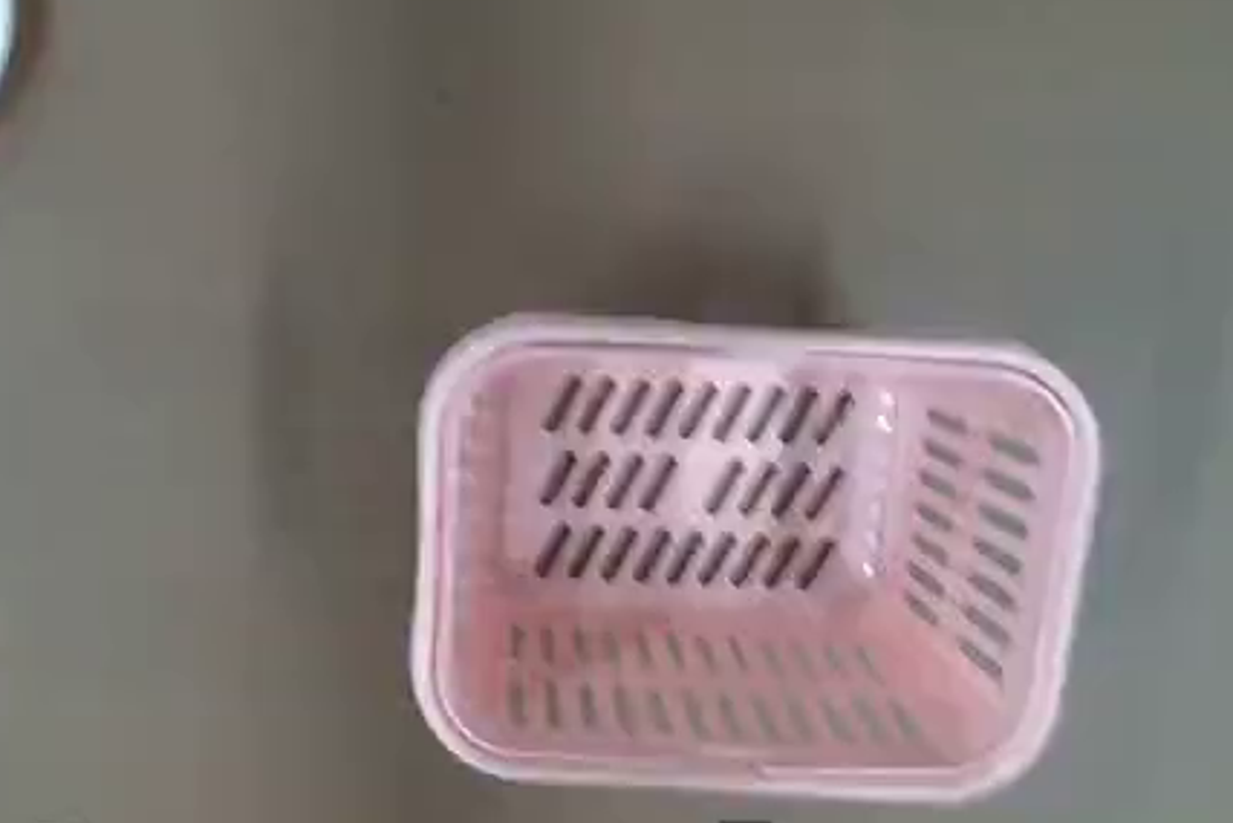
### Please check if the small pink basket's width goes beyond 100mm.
Yes.

